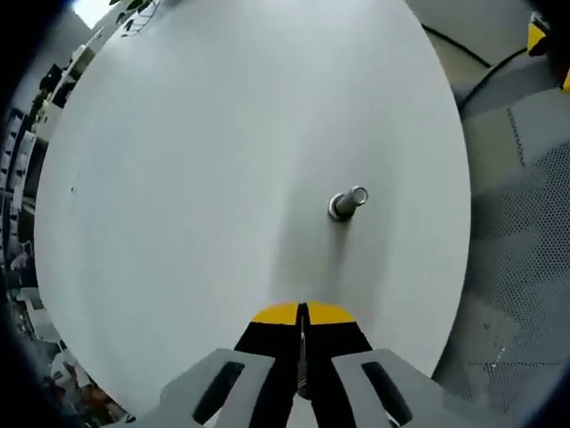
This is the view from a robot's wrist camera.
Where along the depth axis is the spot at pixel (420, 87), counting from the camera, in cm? Approximately 15.7 centimetres
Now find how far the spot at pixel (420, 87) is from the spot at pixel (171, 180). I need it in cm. Approximately 29.5 centimetres
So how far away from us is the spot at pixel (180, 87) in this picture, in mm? Approximately 191 millimetres
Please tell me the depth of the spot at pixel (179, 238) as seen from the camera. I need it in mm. Approximately 172 millimetres
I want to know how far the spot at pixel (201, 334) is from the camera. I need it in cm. Approximately 16.2 centimetres
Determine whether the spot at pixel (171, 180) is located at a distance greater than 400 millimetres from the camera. Nope
